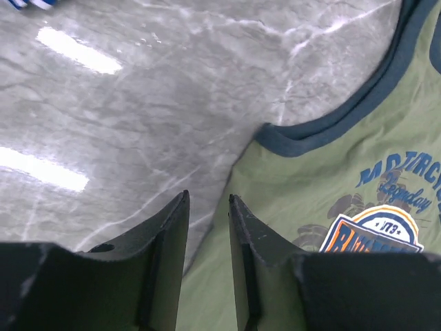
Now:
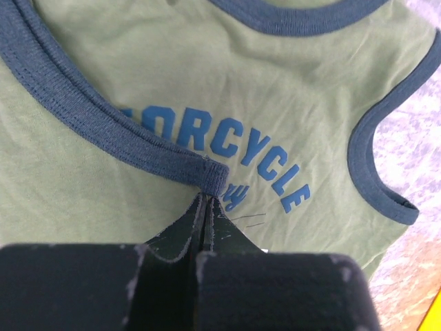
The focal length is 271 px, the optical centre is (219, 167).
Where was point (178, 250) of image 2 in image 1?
on the gripper
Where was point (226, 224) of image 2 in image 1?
on the gripper
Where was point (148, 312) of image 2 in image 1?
on the gripper
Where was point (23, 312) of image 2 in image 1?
on the gripper
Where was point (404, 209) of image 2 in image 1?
out of view
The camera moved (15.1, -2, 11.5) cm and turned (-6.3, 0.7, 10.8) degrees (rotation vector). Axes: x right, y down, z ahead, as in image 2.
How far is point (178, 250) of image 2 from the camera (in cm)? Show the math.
In image 1: it moves with the camera, so can't triangulate
Depth: about 7.4 cm
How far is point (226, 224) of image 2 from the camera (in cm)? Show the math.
In image 1: it moves with the camera, so can't triangulate
Depth: about 9.9 cm
